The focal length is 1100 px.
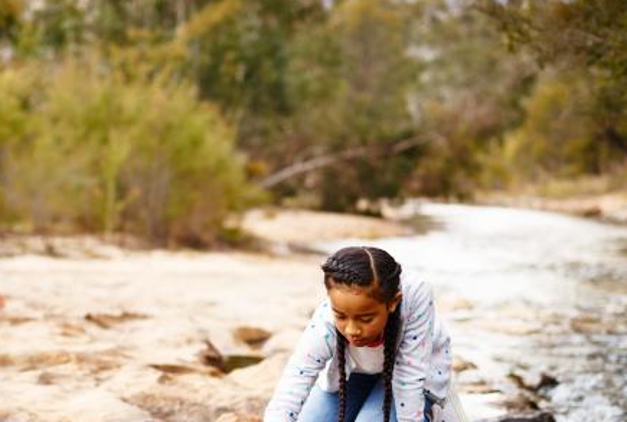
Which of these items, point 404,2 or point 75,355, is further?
point 404,2

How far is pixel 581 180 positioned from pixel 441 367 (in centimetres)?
4608

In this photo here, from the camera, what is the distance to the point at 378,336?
430 cm

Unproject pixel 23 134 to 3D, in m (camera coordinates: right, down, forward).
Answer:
(-4.78, -1.26, 17.96)

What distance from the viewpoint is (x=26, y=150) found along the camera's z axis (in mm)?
18283

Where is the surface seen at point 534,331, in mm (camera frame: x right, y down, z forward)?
(2261, 1246, 11427)

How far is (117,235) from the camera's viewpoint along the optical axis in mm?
19248

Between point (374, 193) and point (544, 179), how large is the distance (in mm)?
26463

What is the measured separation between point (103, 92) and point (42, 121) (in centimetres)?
144

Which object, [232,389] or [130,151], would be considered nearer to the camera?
[232,389]

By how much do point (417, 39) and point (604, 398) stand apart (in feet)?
196

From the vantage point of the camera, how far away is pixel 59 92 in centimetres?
1904

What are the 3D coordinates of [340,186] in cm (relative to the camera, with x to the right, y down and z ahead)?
(74, -67, 3029)

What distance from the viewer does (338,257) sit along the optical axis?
4083mm

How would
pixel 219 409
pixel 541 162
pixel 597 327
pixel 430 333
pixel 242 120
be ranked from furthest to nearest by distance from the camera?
pixel 541 162 > pixel 242 120 > pixel 597 327 > pixel 219 409 > pixel 430 333

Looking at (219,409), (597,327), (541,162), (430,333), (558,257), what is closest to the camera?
(430,333)

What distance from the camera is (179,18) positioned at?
30.8 meters

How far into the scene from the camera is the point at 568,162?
5233 cm

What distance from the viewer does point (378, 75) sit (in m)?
57.3

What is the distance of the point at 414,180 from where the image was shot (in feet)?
102

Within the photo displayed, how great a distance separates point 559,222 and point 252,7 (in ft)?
38.5

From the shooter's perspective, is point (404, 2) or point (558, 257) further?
point (404, 2)

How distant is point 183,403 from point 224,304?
17.4ft
